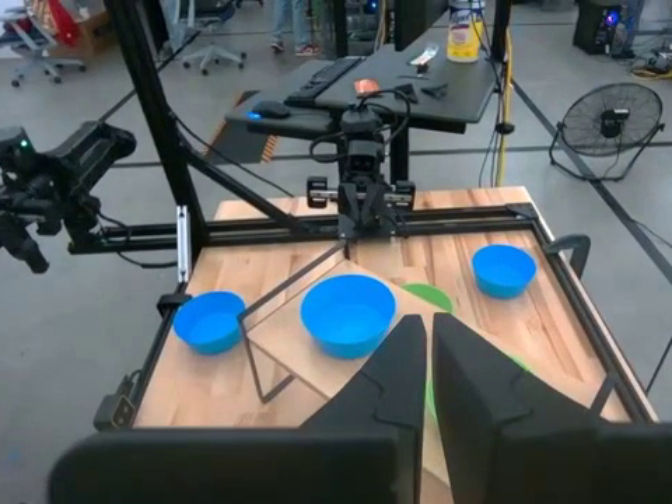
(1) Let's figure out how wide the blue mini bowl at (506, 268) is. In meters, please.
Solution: 0.112 meters
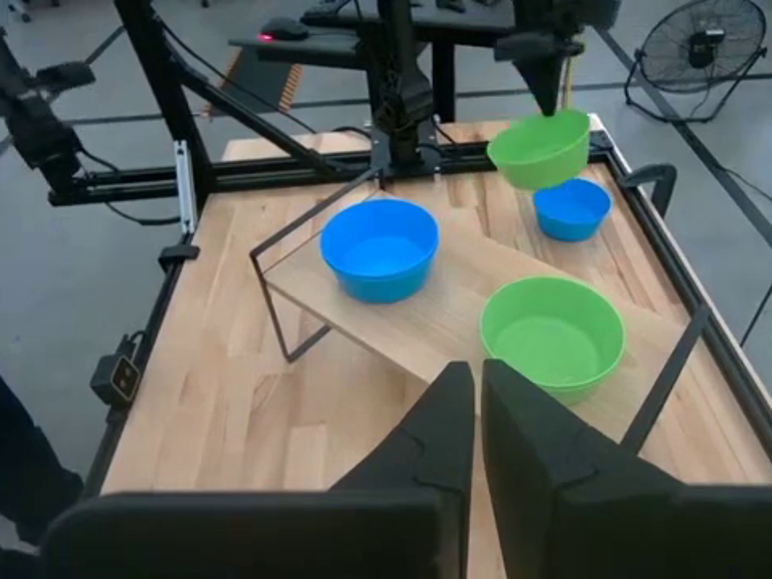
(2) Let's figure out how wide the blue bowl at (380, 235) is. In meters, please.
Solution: 0.118 meters
